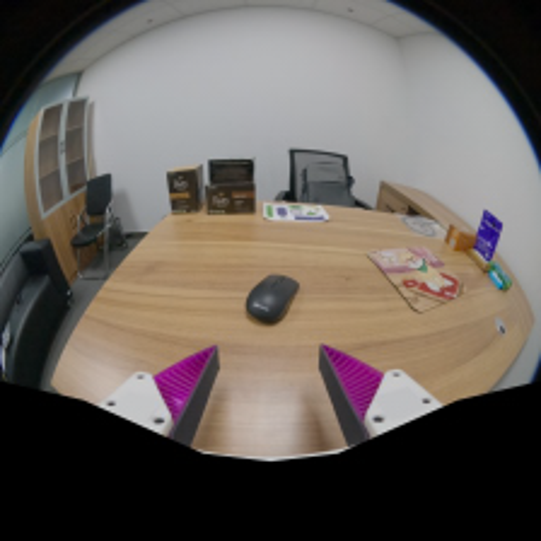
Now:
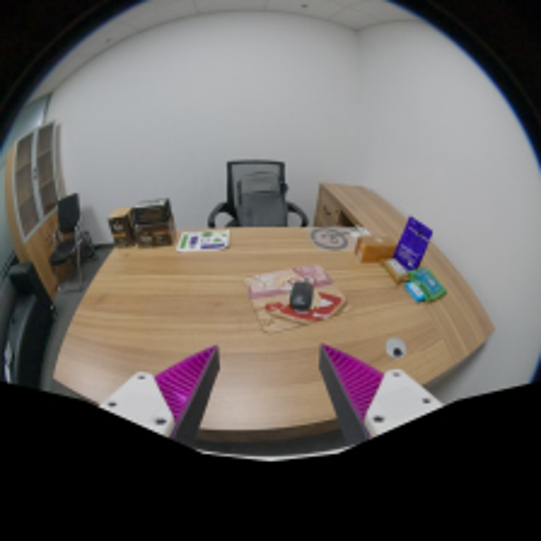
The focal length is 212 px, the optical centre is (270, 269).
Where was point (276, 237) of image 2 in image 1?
[373, 218]
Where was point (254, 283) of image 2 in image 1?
[379, 258]
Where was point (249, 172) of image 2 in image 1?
[314, 161]
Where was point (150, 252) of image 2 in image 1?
[226, 218]
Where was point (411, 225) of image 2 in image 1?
[486, 218]
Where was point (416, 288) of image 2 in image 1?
[497, 276]
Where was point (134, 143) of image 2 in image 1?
[179, 126]
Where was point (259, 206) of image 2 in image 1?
[326, 196]
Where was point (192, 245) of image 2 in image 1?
[281, 215]
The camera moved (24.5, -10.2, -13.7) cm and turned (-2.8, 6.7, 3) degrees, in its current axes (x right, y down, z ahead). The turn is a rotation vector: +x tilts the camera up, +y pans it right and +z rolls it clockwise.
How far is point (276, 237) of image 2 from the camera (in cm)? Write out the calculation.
Match in image 1: (373, 218)
Lens distortion: too large to triangulate
Depth by eye ≈ 82.1 cm
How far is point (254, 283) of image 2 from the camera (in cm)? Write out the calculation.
Match in image 1: (379, 258)
Lens distortion: too large to triangulate
Depth by eye ≈ 61.3 cm
